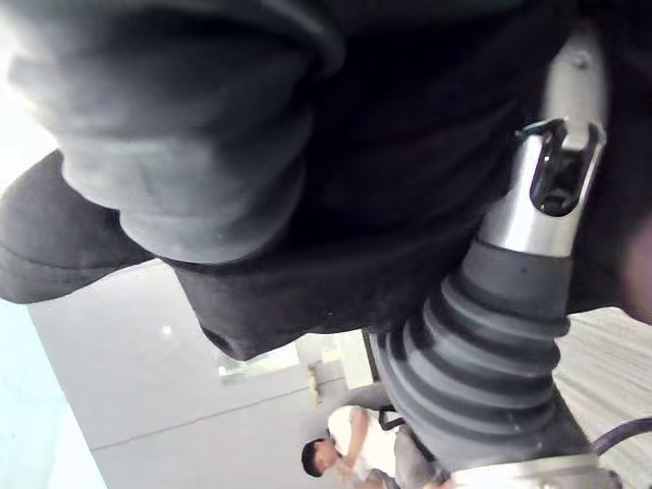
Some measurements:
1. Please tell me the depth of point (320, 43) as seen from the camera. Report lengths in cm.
5.2
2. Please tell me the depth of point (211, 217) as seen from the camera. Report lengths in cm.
7.0
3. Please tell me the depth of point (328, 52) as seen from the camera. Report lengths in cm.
5.4
